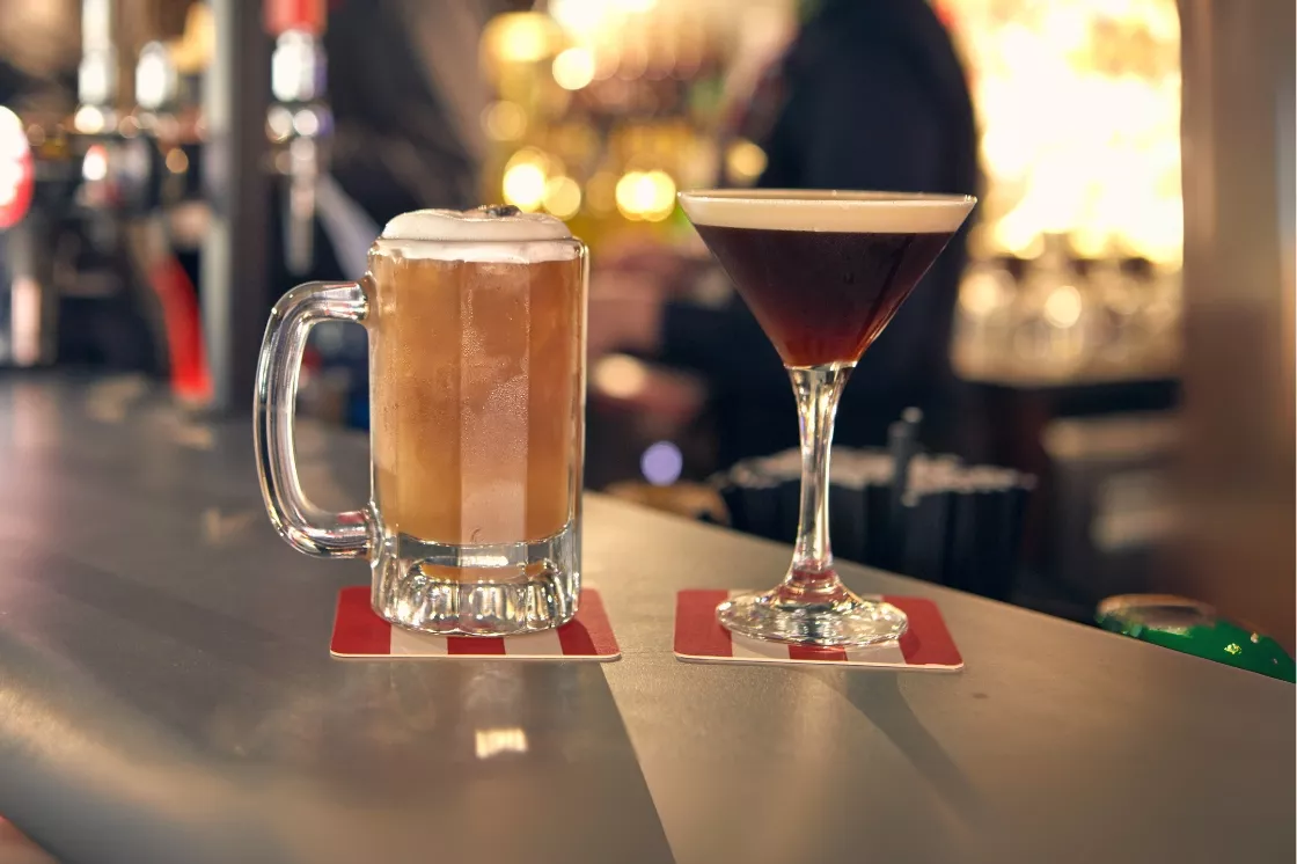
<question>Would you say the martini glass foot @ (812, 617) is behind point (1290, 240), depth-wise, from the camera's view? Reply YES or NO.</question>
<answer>NO</answer>
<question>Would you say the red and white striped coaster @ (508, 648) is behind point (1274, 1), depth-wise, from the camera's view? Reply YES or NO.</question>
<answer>NO</answer>
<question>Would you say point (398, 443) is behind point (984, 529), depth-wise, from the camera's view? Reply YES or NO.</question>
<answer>NO</answer>
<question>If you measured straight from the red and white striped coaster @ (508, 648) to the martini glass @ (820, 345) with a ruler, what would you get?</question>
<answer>around 152 millimeters</answer>
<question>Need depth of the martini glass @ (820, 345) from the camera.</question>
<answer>around 767 millimeters</answer>
